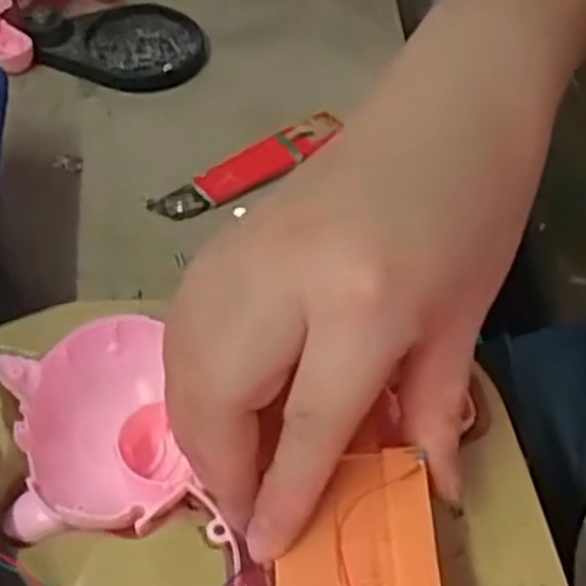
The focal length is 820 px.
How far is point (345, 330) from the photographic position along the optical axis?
0.197 meters

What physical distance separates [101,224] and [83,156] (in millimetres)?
53

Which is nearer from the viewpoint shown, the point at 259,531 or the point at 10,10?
the point at 259,531

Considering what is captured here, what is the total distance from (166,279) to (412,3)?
1.946ft

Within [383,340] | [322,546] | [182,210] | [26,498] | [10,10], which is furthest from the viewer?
[10,10]

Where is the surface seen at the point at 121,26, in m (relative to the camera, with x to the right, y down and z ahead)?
(-0.095, -0.147, 0.453)

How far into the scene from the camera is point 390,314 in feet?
0.647

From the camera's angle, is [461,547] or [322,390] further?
[461,547]

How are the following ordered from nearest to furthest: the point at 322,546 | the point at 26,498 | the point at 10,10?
the point at 322,546 → the point at 26,498 → the point at 10,10

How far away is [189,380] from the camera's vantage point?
0.677 feet

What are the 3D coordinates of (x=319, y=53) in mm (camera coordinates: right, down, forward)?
(13, -130, 454)

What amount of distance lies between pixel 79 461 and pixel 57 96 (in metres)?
0.236

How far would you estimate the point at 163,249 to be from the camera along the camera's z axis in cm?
36.4

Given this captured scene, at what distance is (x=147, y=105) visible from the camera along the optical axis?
43.2 cm

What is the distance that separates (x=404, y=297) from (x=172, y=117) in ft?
0.870

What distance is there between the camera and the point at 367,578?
214 millimetres

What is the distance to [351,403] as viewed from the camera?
0.659 feet

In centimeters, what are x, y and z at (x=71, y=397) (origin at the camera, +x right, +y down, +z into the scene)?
(-7.5, 3.5, 27.1)

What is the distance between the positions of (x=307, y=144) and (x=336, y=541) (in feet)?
0.767

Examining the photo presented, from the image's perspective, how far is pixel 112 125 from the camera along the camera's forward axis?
1.374 feet

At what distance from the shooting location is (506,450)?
27.8cm

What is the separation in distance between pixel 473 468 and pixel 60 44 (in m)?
0.311
